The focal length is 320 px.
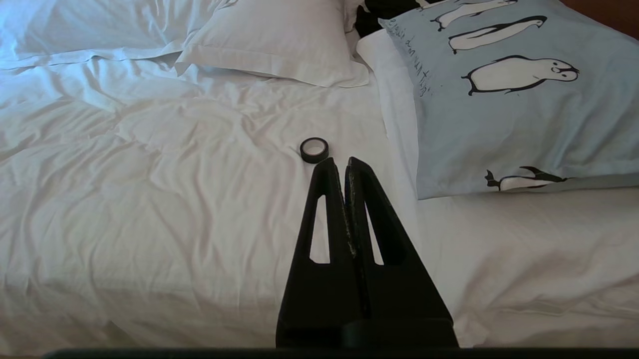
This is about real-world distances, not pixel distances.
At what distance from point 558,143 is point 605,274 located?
0.513 feet

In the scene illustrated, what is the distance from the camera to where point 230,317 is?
443mm

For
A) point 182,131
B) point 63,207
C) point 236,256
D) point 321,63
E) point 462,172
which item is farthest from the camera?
point 321,63

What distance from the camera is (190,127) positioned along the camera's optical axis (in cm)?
67.6

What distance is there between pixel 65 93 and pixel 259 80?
1.557 ft

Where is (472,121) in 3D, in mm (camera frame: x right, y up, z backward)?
(175, 68, -367)

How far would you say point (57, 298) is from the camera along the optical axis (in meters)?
0.455

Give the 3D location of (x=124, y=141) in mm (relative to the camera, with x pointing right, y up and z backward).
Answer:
(-395, 78, -642)

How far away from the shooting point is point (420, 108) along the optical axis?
0.462 m

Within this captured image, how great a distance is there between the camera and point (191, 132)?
2.177ft

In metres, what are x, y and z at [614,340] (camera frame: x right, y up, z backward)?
(0.365, -0.200, -0.394)

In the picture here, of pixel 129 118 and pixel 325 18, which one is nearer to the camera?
pixel 129 118

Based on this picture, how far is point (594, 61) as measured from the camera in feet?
1.198

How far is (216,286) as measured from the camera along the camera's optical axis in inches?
17.33

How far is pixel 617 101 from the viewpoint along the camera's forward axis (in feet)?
1.105

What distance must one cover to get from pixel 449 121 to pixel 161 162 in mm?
500

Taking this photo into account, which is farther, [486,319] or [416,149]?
[416,149]

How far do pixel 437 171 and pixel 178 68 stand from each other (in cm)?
80.2

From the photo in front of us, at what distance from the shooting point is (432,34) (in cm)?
55.4

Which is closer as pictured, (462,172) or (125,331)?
(462,172)

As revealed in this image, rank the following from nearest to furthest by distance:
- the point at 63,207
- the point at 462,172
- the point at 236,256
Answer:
the point at 462,172
the point at 236,256
the point at 63,207

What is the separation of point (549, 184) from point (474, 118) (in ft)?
0.429

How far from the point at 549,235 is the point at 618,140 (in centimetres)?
12.1
